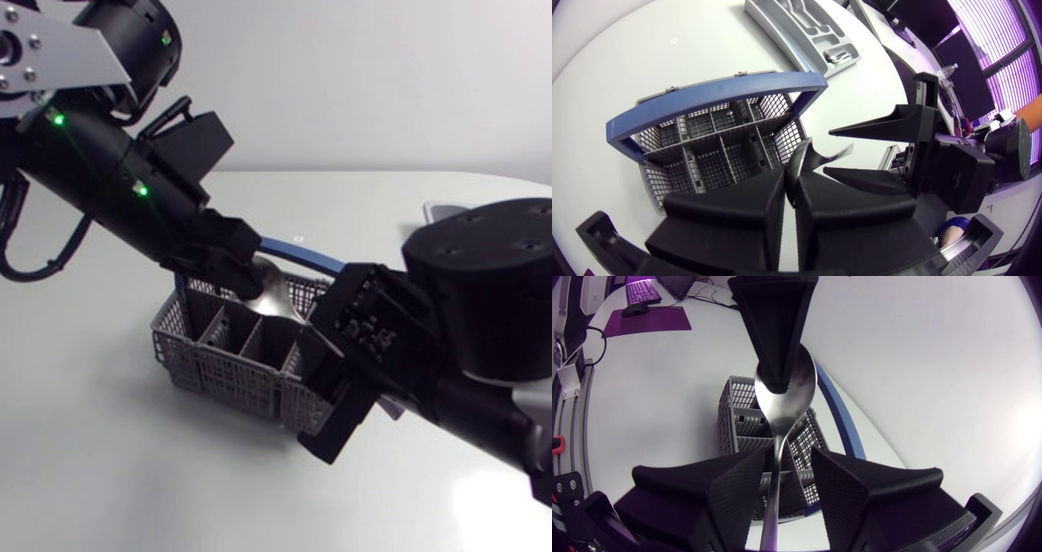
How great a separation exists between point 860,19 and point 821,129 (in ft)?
3.367

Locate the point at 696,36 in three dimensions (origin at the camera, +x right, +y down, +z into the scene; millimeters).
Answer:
(-238, -226, 354)

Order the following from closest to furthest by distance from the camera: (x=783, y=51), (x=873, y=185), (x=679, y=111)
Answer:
(x=679, y=111) < (x=873, y=185) < (x=783, y=51)

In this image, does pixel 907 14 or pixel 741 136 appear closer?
pixel 741 136

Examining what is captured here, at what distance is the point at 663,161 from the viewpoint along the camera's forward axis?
0.685ft

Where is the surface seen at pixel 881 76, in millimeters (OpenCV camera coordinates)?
(372, -198, 615)

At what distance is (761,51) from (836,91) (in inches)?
9.13

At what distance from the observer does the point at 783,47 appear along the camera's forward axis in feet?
1.371

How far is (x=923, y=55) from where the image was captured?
1191 millimetres

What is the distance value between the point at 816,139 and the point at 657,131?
0.326 meters

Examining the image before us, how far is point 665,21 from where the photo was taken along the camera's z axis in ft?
1.082

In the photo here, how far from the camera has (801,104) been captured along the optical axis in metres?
0.217

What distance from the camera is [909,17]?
0.816 metres

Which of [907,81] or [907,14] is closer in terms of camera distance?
[907,14]

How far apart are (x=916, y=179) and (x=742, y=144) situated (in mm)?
265

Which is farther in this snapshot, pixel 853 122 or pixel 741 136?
pixel 853 122

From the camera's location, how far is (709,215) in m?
0.038

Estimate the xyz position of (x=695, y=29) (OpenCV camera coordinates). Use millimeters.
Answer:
(-250, -255, 360)

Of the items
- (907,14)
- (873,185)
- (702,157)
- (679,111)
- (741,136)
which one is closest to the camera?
(679,111)

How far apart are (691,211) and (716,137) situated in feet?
0.597

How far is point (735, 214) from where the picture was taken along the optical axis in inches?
1.48

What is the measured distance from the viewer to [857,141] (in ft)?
1.441

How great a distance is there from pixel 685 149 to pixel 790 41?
0.408 meters
